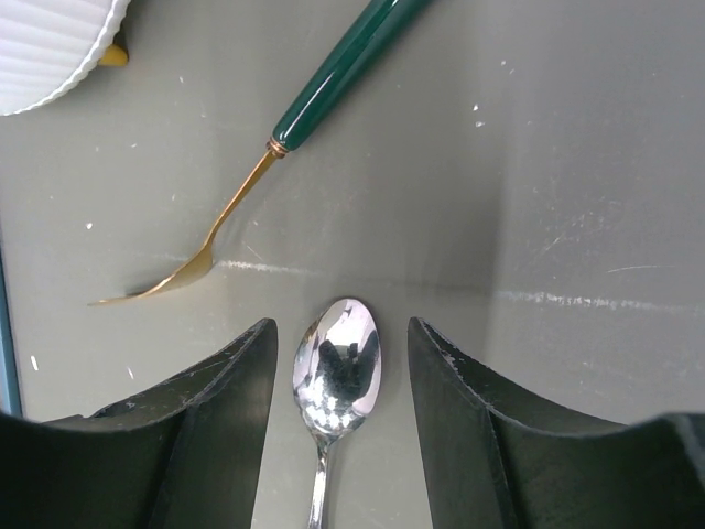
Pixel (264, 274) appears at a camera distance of 6.8 inches.
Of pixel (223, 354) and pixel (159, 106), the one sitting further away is pixel (159, 106).
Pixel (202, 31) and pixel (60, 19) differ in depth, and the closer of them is pixel (60, 19).
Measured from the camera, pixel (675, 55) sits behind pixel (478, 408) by 1.7 inches.
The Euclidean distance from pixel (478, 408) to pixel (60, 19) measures 6.2 inches.
